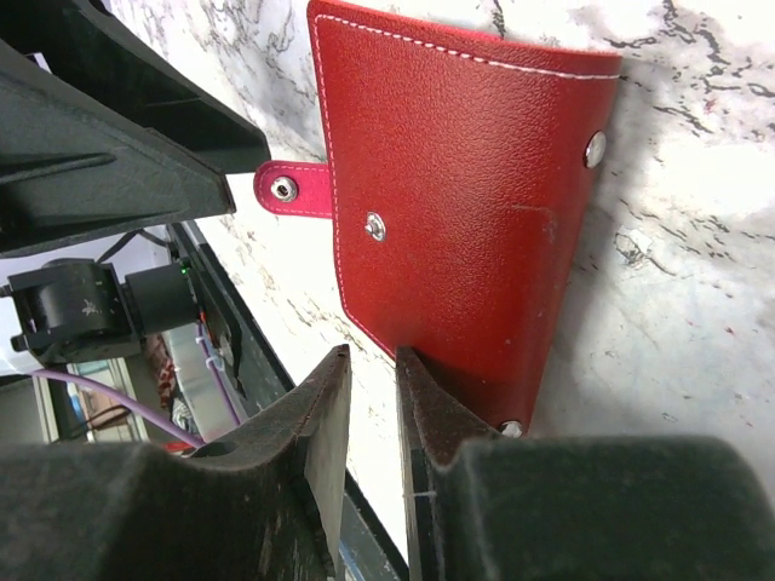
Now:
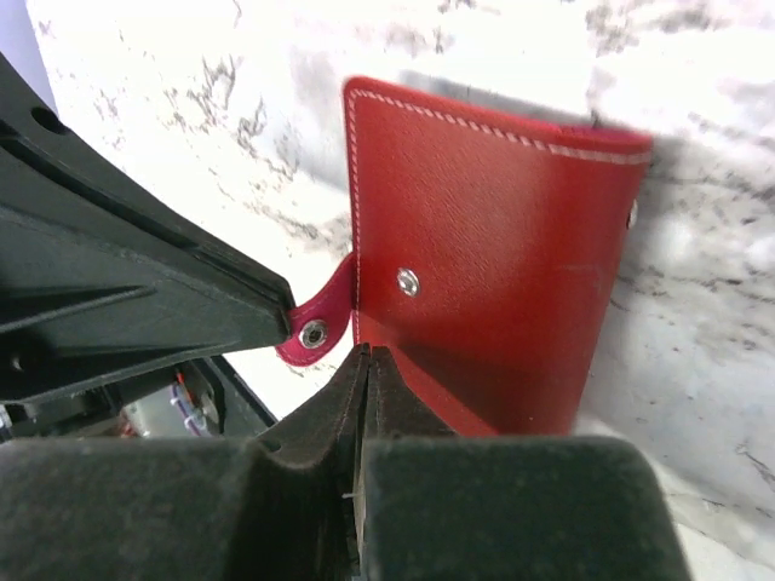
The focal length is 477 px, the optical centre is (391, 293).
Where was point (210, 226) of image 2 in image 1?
hidden
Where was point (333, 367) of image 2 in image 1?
[339, 318]
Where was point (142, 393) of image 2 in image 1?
[166, 327]
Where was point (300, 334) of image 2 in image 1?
moved
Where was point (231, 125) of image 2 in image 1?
[261, 42]
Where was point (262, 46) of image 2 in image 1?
out of view
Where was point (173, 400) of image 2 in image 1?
[198, 338]
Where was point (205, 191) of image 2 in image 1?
hidden
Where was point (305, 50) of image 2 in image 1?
out of view
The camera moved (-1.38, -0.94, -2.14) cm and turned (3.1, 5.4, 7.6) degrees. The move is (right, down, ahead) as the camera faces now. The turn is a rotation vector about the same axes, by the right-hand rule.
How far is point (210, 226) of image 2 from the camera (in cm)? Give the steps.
Same point in image 1: hidden, so can't triangulate
Depth by eye: about 29.9 cm
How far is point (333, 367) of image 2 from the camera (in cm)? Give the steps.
Same point in image 1: (339, 318)
Lens distortion: small
Without the rotation = (339, 318) rotated by (-3.1, -5.4, -7.6) degrees = (298, 354)
Shift in x = 298 - 333 = -35 px
Pixels from centre = 298 - 391 = -93 px
Depth = (focal length * move right - pixels from centre * move ahead) / shift = (477 * (-1.38) - (-93) * (-2.14)) / (-35) = (-658.26 - 199.02) / (-35) = -857.28 / (-35) = 24.5 cm
